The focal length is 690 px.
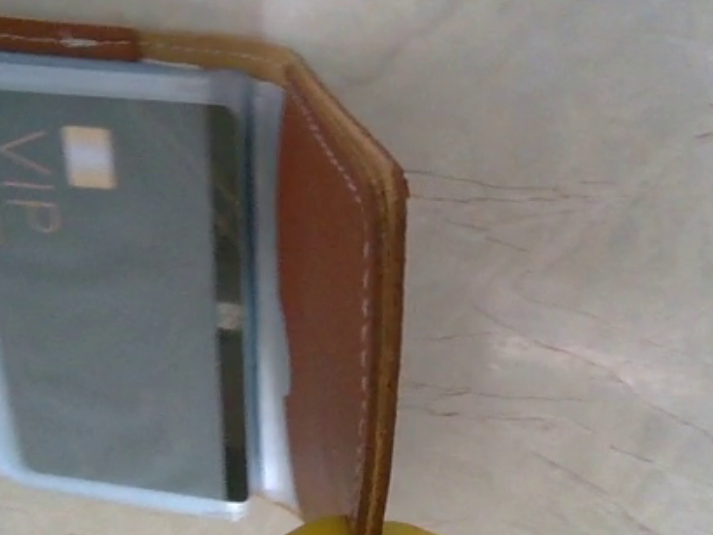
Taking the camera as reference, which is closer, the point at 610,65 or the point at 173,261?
the point at 610,65

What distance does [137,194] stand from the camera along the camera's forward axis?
12.8cm

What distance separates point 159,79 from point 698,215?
0.10 meters

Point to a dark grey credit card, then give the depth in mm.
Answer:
(100,299), 138 mm

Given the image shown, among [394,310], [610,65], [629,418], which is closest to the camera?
[394,310]

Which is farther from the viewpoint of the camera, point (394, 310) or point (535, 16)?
point (535, 16)

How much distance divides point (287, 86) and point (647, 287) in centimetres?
7.4

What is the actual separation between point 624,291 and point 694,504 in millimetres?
48

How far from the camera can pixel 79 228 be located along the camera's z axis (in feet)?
0.44

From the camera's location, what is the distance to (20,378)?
14.9 centimetres

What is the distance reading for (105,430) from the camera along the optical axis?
0.15 meters

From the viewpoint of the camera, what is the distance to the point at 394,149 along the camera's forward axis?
0.415ft

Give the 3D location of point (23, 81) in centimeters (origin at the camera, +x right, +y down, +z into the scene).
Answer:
(-6.0, -3.4, 12.5)

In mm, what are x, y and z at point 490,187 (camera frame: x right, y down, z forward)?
(24, -14, 124)

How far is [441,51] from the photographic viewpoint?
4.65 inches

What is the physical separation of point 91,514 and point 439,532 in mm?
100

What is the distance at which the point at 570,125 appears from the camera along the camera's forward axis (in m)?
0.12

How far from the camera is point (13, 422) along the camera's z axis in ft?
0.51
